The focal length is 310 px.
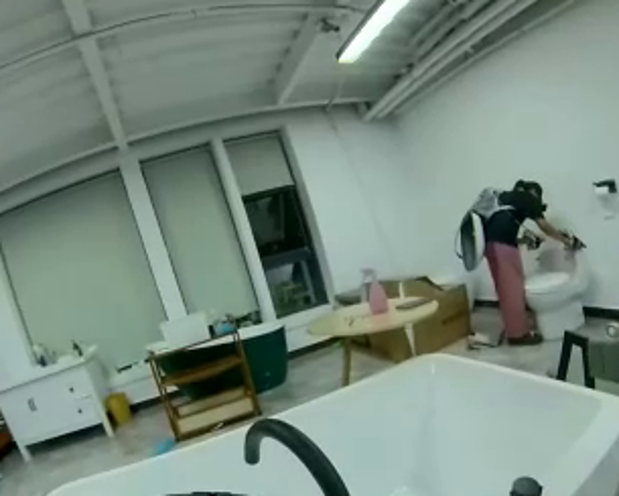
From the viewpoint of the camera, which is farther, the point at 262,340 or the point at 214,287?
the point at 214,287

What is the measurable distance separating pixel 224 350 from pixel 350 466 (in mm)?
1503

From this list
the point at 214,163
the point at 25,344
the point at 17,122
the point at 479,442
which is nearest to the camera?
the point at 479,442

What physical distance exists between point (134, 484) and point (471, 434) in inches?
41.18

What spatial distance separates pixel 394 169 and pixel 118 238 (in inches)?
126.22

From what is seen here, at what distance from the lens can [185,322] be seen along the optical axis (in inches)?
74.99

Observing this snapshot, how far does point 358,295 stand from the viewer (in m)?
2.945

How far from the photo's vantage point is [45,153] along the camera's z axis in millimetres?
2276

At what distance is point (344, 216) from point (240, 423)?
2453 millimetres

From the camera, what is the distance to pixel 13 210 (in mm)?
2302

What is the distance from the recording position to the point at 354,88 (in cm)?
366.8

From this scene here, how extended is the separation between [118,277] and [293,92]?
8.616ft

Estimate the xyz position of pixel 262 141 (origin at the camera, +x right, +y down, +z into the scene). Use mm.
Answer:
(-479, -1204, 3539)

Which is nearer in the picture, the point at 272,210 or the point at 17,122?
the point at 17,122

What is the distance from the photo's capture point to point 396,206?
3.846 metres

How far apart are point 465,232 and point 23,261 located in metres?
3.991

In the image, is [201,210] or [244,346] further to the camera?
[201,210]

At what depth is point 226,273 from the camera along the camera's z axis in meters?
3.084

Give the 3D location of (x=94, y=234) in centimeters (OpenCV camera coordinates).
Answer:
(-205.7, -24.5, 260.7)

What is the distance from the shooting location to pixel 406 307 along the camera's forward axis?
1.325 m

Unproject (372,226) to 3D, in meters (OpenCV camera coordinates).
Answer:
(0.706, -0.247, 3.672)

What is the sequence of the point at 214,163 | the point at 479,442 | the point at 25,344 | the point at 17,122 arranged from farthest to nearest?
1. the point at 214,163
2. the point at 25,344
3. the point at 17,122
4. the point at 479,442

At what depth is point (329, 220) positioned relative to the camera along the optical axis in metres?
3.493
